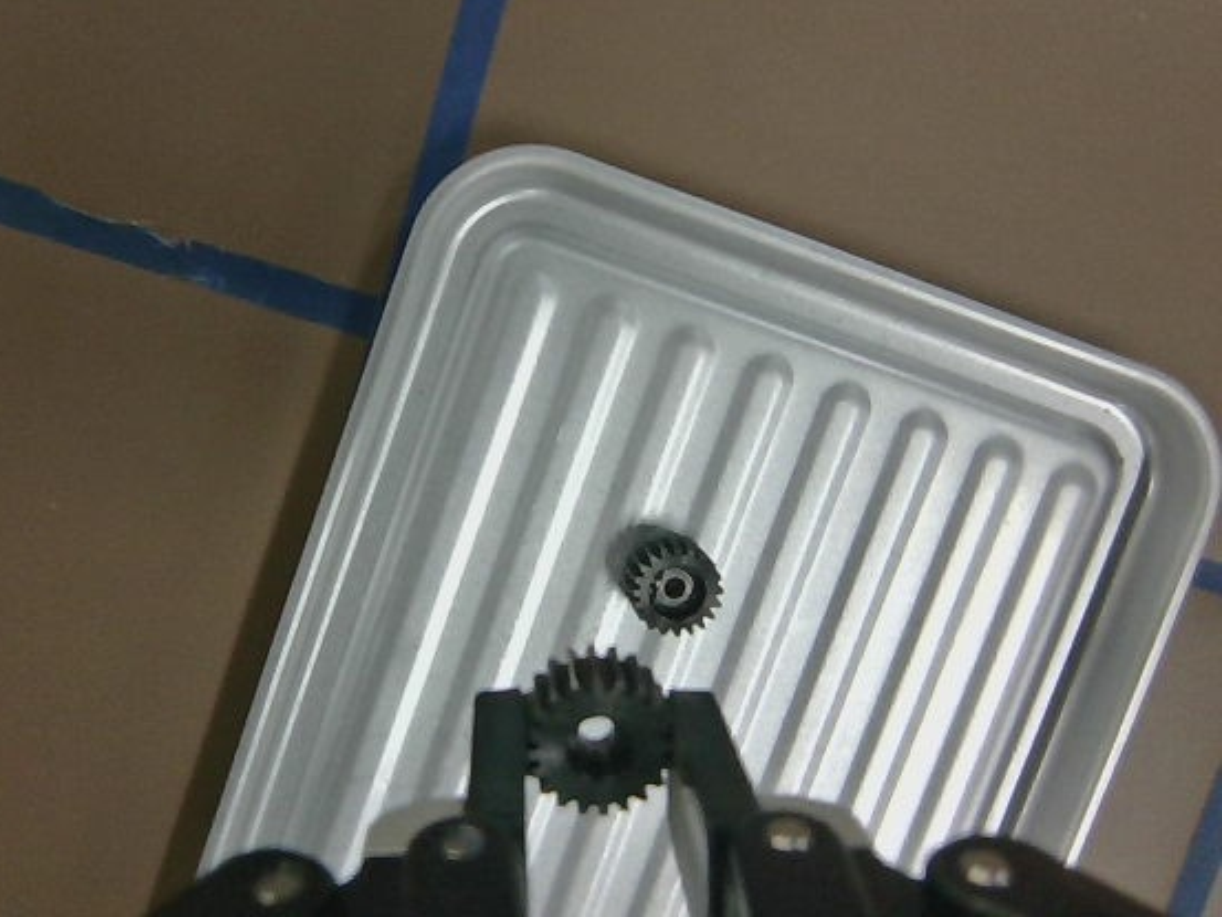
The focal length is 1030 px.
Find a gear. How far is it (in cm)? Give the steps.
Pixel: (599, 730)
Edge pixels: (593, 650), (605, 809)
Span in pixels = √((605 - 593)² + (809 - 650)²) = 159 px
True span ≈ 2.3 cm
Distance = focal length · true span / span in pixels = 1030 · 2.3 / 159 = 14.9 cm
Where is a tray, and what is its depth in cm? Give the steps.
Pixel: (949, 507)
Edge pixels: (327, 490), (1117, 755)
Span in pixels = √((1117 - 327)² + (755 - 490)²) = 833 px
True span ≈ 19.9 cm
Distance = focal length · true span / span in pixels = 1030 · 19.9 / 833 = 24.6 cm
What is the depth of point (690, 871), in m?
0.13
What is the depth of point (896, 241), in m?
0.24
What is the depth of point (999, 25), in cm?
23.8
